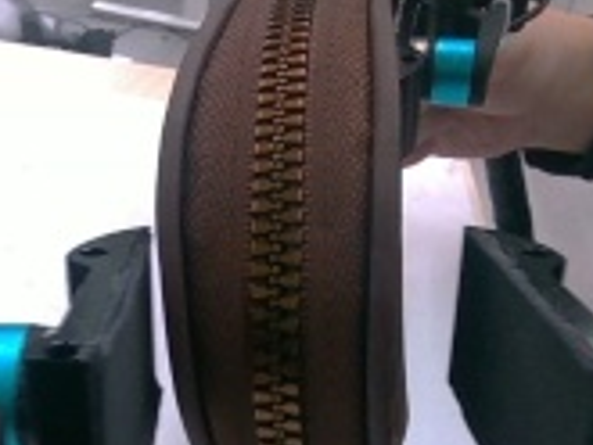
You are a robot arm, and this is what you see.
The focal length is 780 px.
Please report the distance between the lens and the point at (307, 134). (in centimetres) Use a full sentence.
The camera is separated from the point at (307, 134) by 8.9 cm.

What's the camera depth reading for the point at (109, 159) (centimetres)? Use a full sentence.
The point at (109, 159) lies at roughly 42.7 cm from the camera.

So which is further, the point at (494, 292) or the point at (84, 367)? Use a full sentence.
Between the point at (84, 367) and the point at (494, 292), the one that lies farther from the camera is the point at (494, 292).

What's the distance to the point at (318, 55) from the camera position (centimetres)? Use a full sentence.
The point at (318, 55) has a depth from the camera of 9.3 cm.

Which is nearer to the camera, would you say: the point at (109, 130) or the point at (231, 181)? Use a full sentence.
Between the point at (231, 181) and the point at (109, 130), the nearer to the camera turns out to be the point at (231, 181).

